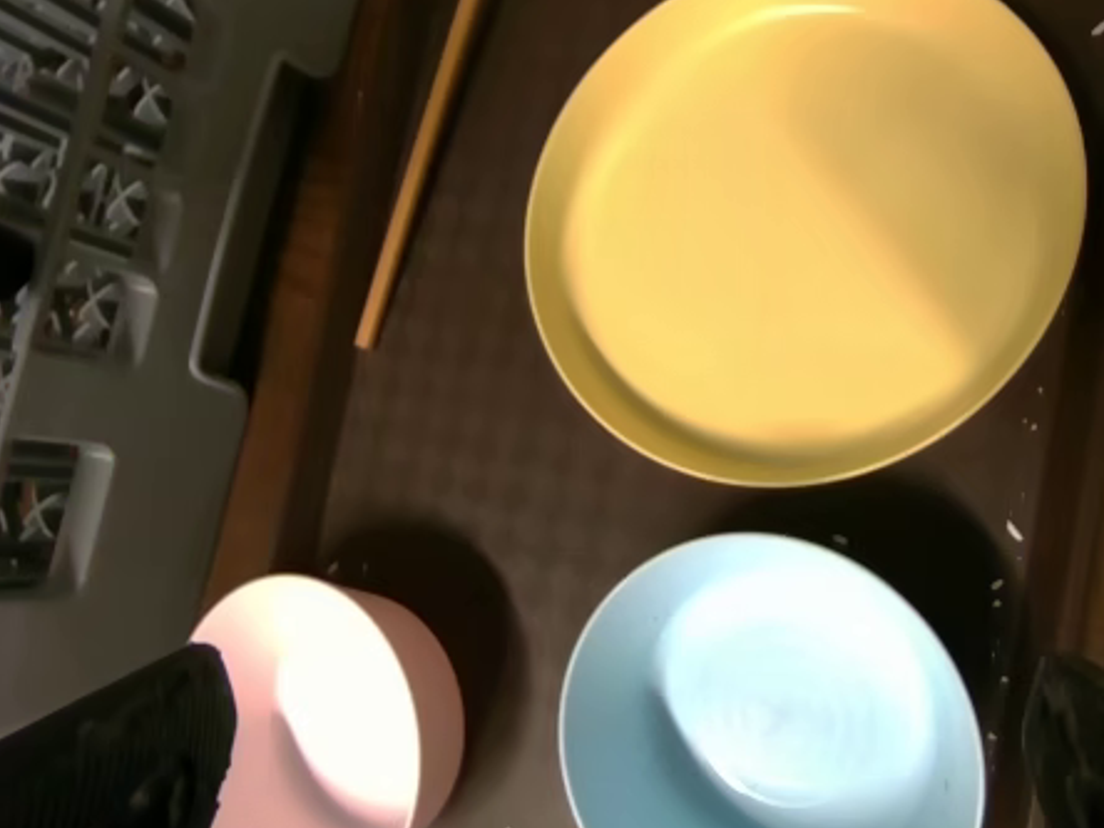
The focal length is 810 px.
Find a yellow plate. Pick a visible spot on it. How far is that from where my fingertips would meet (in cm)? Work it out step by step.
Where the fingertips would meet: pixel (617, 720), depth ~ 9.5 cm
Yellow plate: pixel (806, 207), depth ~ 28.2 cm
Ahead = object depth - fingertip depth = 28.2 - 9.5 = 18.7 cm
Right of the fingertips ~ 6.6 cm
Down from the fingertips ~ -11.1 cm
Total distance = sqrt(ahead**2 + right**2 + down**2) = sqrt(18.7**2 + 6.6**2 + (-11.1)**2) = 22.7 cm
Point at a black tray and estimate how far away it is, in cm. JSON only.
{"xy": [503, 510], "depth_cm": 31.7}
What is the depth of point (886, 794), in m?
0.248
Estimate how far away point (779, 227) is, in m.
0.286
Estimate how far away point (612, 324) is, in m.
0.305
